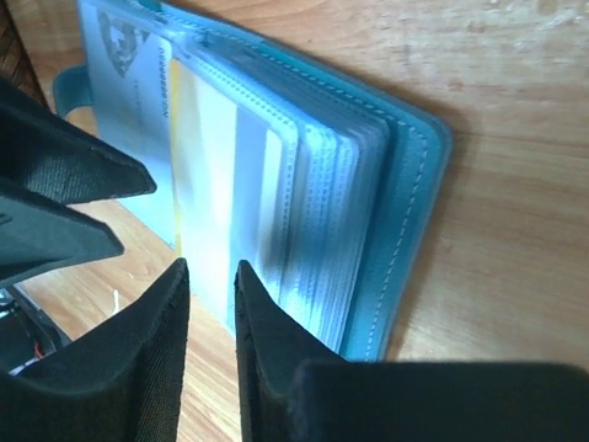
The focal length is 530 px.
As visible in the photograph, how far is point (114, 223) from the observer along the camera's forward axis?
28.0 centimetres

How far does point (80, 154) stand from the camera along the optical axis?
175mm

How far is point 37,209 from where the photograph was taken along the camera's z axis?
0.500ft

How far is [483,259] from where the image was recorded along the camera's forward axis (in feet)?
0.395

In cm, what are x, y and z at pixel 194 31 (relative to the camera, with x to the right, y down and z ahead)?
(-2.9, -5.6, 15.0)

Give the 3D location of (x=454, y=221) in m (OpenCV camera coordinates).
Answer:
(0.035, 0.000, 0.122)

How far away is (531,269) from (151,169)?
134mm

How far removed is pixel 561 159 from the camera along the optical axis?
0.100 m

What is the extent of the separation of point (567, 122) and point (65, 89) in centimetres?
19.1

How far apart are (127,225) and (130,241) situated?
0.010m

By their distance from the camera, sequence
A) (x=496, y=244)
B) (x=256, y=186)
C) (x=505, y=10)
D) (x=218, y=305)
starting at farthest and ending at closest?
(x=218, y=305), (x=256, y=186), (x=496, y=244), (x=505, y=10)

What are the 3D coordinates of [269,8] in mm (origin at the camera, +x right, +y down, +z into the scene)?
(-7, -55, 134)

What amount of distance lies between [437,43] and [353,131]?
0.92 inches

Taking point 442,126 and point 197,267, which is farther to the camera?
point 197,267

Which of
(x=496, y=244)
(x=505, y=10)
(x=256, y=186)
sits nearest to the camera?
(x=505, y=10)

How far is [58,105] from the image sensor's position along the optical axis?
0.718 feet

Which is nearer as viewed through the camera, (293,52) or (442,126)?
(442,126)

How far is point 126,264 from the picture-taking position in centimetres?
29.4

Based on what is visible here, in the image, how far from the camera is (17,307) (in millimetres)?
604

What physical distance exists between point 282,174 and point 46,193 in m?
0.111

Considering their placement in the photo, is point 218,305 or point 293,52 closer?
point 293,52

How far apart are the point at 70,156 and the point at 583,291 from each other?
0.154m

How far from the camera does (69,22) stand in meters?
0.219
